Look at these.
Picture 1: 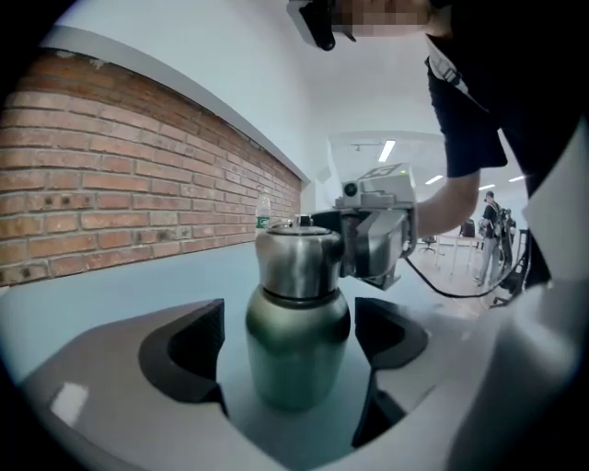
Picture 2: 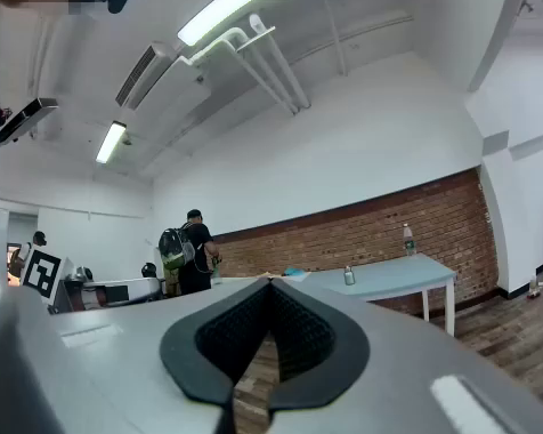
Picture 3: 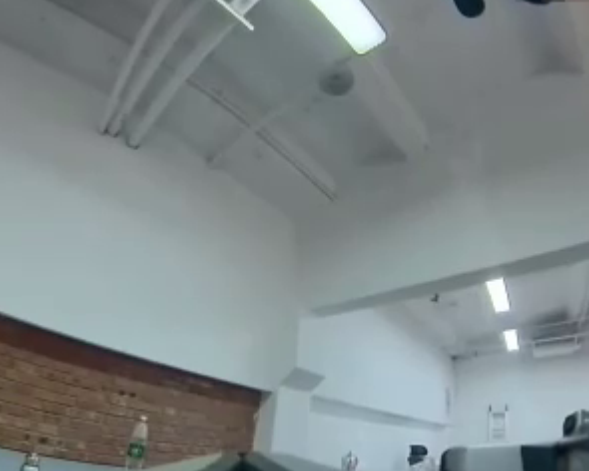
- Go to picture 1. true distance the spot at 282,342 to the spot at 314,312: 24 mm
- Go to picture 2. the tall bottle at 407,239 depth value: 1332 mm
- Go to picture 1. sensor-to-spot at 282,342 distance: 64 mm
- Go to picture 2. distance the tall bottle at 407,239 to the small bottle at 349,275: 708 mm
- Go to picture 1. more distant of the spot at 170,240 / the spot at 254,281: the spot at 170,240
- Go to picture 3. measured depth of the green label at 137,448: 1136 mm
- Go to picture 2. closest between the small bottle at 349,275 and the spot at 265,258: the small bottle at 349,275
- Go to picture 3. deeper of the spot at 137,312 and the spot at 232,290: the spot at 232,290
